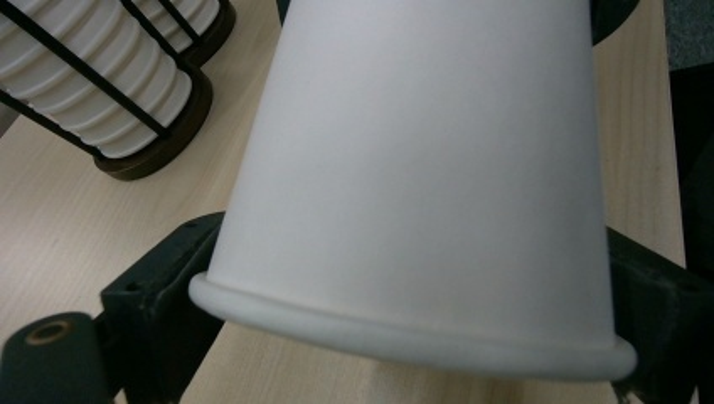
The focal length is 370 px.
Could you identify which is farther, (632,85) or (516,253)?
(632,85)

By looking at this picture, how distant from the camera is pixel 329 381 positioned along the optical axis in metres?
0.141

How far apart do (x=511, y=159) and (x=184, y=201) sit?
220 millimetres

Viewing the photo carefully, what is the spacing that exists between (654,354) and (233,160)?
21.7cm

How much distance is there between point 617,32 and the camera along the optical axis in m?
0.167

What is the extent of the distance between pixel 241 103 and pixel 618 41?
220 mm

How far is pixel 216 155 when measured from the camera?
23.9cm

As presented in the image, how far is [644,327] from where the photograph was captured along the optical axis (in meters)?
0.062

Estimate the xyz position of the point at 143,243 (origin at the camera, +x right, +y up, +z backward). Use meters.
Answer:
(-0.132, -0.026, -0.226)

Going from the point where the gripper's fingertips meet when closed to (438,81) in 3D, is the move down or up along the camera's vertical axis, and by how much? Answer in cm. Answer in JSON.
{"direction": "up", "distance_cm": 2.4}

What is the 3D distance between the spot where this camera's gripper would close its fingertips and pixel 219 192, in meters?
0.142

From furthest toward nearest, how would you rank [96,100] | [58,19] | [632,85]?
[96,100] > [58,19] > [632,85]

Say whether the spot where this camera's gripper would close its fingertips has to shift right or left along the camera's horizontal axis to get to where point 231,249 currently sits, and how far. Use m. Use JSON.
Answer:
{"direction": "left", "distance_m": 0.032}

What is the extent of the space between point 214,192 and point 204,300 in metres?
0.173

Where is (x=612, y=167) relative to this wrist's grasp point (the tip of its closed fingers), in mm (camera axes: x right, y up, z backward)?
(87, 19, -24)

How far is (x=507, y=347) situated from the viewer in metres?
0.048

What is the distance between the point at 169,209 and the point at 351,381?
16.3cm

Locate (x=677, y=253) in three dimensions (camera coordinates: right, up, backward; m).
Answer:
(0.100, -0.016, -0.112)

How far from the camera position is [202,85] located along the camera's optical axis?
0.269 meters

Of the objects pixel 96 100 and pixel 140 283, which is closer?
pixel 140 283

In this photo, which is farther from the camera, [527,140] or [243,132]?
[243,132]

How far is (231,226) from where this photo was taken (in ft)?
0.214

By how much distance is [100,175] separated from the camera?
0.285 m

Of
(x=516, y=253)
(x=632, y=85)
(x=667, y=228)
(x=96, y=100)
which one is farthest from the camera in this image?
(x=96, y=100)

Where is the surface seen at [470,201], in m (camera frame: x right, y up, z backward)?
(0.016, 0.000, -0.051)

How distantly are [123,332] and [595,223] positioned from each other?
0.265 ft

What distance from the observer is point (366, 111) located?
0.181 ft
